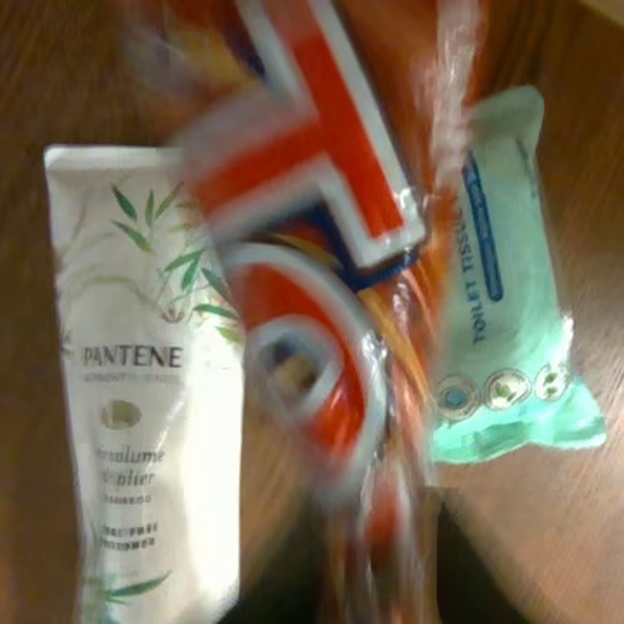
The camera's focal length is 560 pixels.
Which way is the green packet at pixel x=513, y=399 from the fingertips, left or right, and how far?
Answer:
1.6 inches to the right
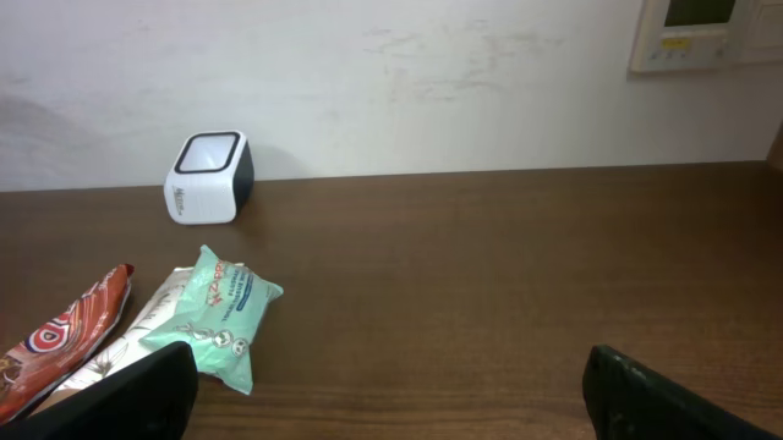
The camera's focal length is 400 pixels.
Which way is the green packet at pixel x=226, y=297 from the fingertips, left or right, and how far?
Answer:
5.1 inches to the left
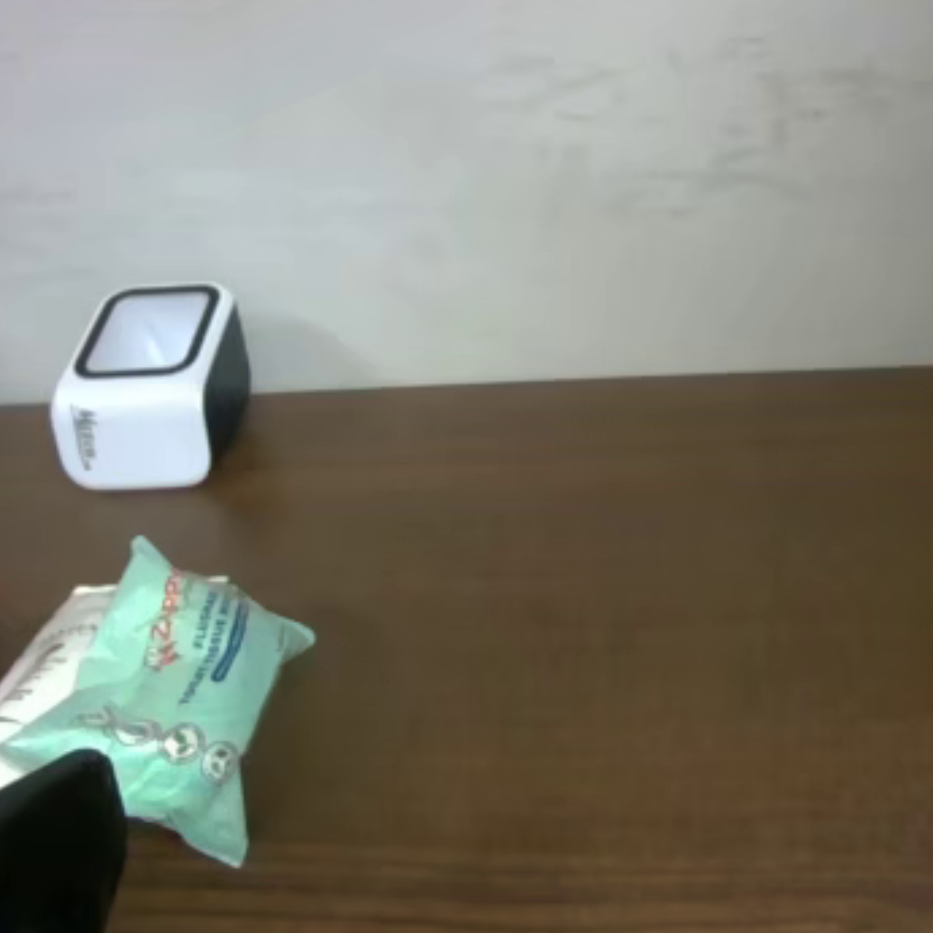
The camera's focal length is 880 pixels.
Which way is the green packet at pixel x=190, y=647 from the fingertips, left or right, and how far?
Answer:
5.1 inches to the left
